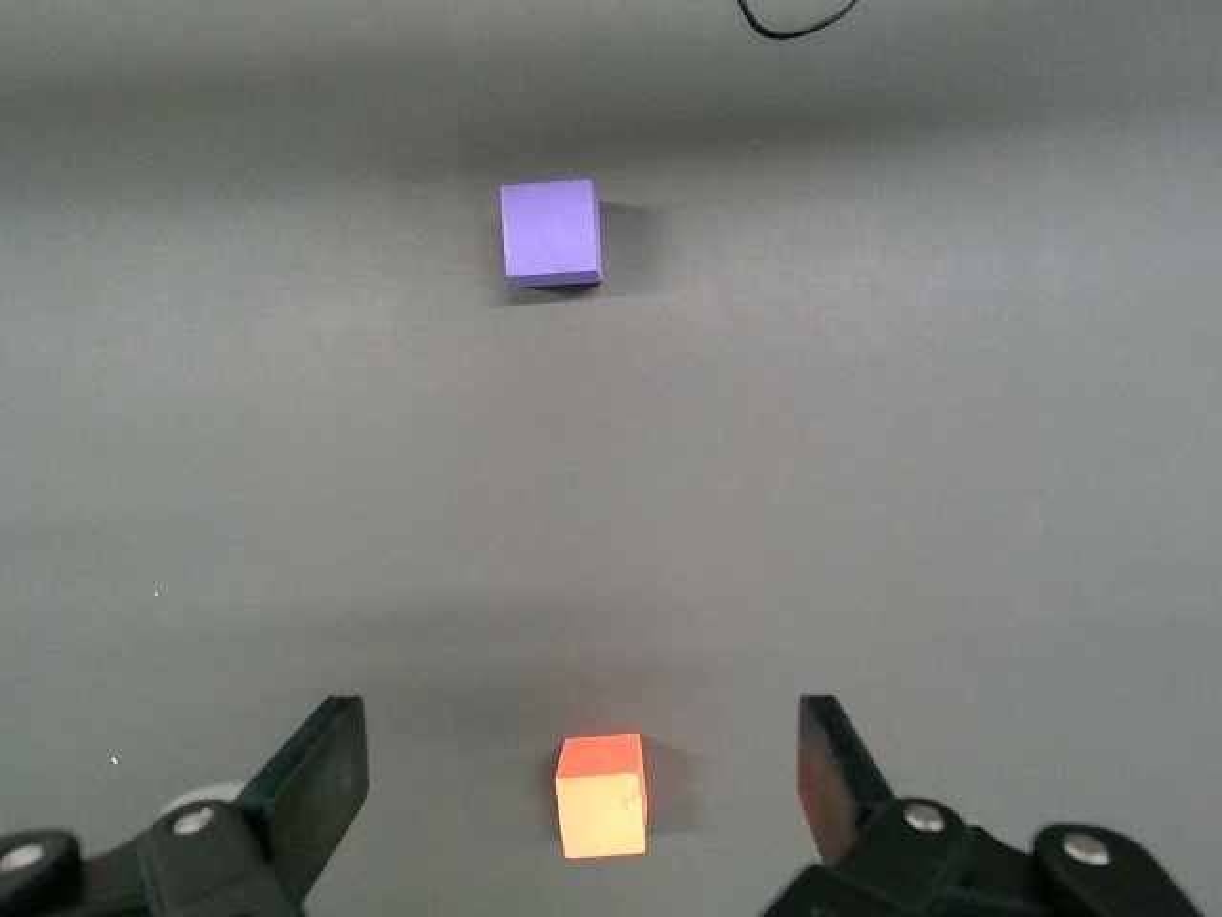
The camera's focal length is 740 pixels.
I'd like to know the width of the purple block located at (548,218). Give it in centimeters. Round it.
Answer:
~6 centimeters
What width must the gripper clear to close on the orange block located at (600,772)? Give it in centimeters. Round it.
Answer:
~6 centimeters
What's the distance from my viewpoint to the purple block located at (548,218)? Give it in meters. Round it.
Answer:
~0.49 meters
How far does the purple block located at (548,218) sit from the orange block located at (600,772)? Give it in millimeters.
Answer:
~391 millimeters
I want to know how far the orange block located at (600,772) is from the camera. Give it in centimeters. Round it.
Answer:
~54 centimeters
